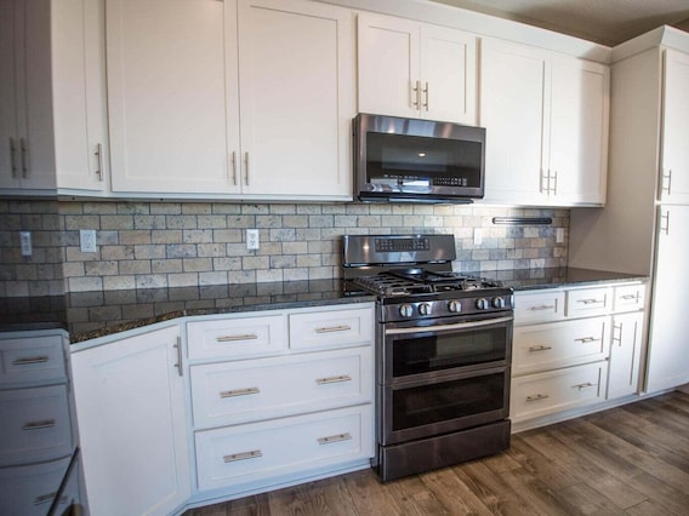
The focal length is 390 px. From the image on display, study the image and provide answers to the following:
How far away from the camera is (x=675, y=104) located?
241 centimetres

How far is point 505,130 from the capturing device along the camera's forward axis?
2.37 meters

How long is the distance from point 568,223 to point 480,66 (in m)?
1.53

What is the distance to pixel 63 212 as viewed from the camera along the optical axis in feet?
6.29

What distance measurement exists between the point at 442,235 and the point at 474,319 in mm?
756

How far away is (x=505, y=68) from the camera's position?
232cm

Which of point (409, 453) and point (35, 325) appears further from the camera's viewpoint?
point (409, 453)

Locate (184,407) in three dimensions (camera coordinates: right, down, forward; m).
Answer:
(-0.66, 0.62, 1.65)

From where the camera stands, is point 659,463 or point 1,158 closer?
point 1,158

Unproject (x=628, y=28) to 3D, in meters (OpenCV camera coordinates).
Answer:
(2.11, -1.71, 2.79)

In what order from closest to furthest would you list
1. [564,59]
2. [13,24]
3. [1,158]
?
[1,158], [13,24], [564,59]

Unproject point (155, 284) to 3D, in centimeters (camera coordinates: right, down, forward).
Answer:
(-98, 14, 206)

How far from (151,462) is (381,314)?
1.10 metres

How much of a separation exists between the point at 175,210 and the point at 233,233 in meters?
0.31

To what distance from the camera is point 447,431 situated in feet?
6.43

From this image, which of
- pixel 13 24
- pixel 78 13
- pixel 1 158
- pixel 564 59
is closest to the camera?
pixel 1 158

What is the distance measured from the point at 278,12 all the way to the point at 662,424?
325 centimetres

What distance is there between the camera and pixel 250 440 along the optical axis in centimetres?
175

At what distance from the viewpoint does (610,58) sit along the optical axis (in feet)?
8.56

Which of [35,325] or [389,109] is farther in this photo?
[389,109]

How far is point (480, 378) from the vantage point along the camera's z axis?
79.3 inches

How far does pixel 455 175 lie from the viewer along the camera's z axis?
2205 millimetres

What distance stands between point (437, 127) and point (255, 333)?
4.78 ft
